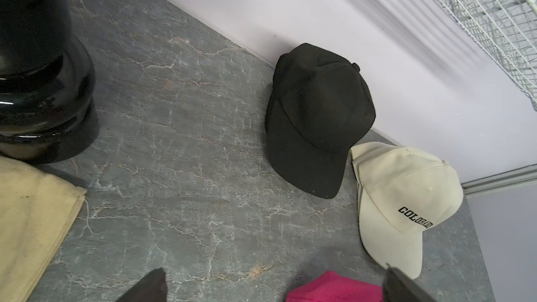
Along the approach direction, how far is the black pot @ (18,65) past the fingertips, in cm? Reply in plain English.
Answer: The axial distance from the jaws to the black pot @ (18,65) is 8.3cm.
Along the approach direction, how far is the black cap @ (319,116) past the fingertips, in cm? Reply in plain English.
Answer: The axial distance from the jaws to the black cap @ (319,116) is 26.8cm.
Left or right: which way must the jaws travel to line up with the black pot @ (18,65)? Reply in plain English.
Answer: The black pot @ (18,65) is positioned to the gripper's left.
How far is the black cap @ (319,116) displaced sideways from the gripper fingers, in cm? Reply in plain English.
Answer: Seen from the wrist camera, the black cap @ (319,116) is offset from the fingertips by 7.8cm to the right.
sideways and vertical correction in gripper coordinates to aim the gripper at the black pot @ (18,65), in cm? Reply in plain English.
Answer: Aligning the claw with the black pot @ (18,65) in the end effector's frame takes 15.6cm to the left and 7.4cm up.
